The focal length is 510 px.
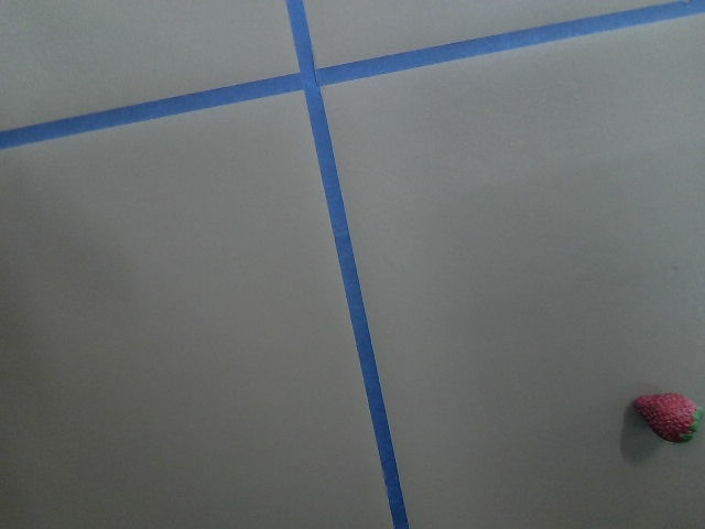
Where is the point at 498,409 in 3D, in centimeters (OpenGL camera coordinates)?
(9.5, -9.3, -33.5)

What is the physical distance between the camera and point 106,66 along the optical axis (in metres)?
0.298

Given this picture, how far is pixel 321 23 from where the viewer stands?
30.2 cm

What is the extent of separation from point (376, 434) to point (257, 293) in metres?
0.119

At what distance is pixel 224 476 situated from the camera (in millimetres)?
330

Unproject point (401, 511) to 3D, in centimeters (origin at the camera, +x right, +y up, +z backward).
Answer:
(3.2, -16.2, -34.0)

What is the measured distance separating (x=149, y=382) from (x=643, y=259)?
12.75 inches

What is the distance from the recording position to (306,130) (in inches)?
12.14

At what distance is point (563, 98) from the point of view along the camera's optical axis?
1.031 feet

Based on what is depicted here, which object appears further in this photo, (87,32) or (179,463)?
(179,463)

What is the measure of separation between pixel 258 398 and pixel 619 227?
254 mm

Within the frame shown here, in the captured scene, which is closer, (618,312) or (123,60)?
(123,60)

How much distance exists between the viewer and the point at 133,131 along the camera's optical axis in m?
0.303

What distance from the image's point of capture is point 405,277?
32.2 cm

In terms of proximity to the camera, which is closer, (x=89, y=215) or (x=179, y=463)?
(x=89, y=215)

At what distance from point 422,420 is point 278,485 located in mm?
103

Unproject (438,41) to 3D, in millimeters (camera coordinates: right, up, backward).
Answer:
(51, 135, -306)

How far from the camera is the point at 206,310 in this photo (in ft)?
1.040

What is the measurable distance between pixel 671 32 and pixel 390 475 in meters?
0.330

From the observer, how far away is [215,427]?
0.326m

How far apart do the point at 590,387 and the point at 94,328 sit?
0.319 m
